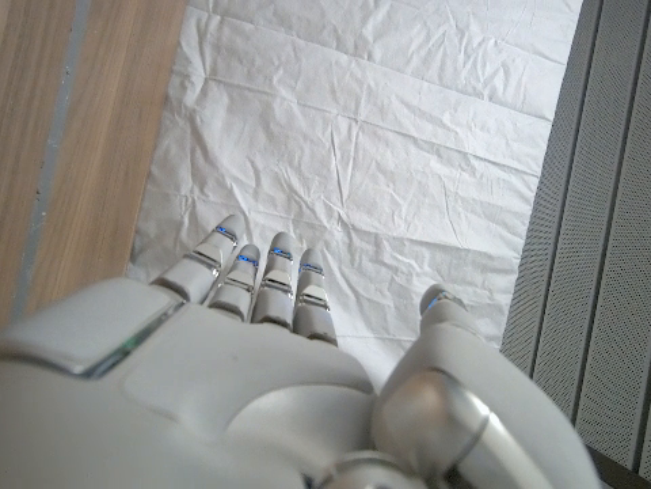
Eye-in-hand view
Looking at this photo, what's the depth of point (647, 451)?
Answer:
approximately 986 mm
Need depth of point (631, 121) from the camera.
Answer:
approximately 1242 mm
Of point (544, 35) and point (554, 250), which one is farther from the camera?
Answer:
point (554, 250)
